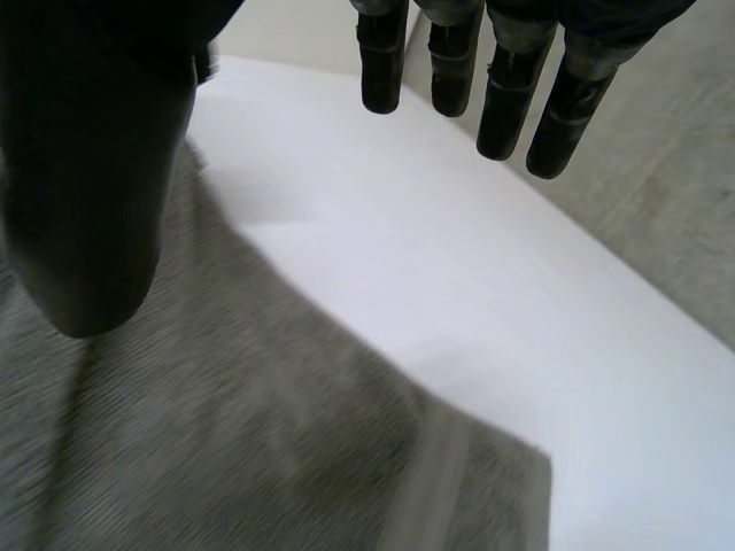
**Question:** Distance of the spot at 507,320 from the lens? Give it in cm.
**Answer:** About 49.2 cm.

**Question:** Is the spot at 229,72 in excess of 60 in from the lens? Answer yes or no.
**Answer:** no

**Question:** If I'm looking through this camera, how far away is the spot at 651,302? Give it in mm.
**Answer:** 625 mm.

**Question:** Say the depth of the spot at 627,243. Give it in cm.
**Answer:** It's roughly 68.6 cm from the lens.

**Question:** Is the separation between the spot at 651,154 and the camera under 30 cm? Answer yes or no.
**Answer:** no

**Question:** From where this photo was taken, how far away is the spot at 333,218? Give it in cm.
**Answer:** 52.3 cm from the camera.

